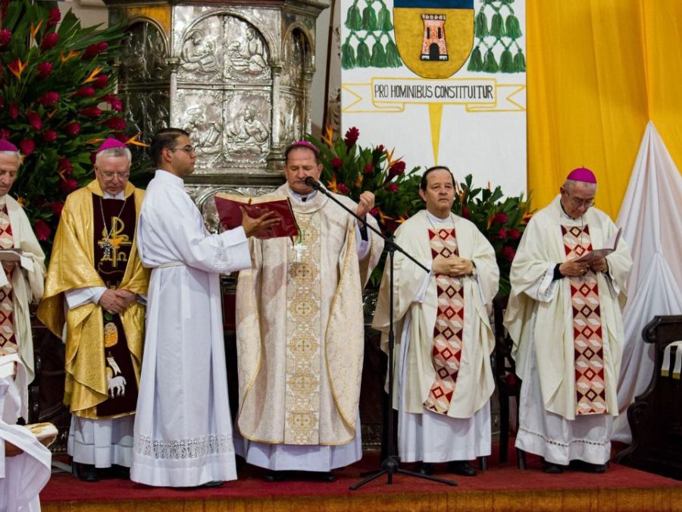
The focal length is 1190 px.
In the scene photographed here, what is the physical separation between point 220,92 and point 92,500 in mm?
3550

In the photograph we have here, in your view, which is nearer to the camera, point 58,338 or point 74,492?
point 74,492

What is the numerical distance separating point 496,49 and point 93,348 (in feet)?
14.0

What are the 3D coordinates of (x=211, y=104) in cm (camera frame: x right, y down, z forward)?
(-96, -112, 875)

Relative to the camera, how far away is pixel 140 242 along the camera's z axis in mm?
6692

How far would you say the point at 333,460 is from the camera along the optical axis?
22.6 ft

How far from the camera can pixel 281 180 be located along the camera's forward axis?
8.73m

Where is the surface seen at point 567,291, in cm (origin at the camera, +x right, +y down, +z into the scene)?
(142, 22, 740)

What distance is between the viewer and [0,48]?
8102 mm

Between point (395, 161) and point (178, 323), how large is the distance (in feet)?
8.64

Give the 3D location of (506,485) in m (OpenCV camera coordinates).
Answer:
(0.94, 1.31, 6.75)

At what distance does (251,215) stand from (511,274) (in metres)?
1.93

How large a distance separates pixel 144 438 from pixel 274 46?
347 cm

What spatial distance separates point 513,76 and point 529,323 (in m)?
2.65

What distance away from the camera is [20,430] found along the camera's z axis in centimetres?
390

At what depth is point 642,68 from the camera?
9749mm

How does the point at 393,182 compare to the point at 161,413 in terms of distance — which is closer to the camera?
the point at 161,413

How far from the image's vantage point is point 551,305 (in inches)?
291

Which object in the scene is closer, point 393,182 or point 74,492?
point 74,492

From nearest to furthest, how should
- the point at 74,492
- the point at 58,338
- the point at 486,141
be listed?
the point at 74,492
the point at 58,338
the point at 486,141

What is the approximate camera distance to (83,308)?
271 inches

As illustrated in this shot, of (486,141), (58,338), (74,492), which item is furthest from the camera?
(486,141)

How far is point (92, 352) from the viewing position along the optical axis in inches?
270
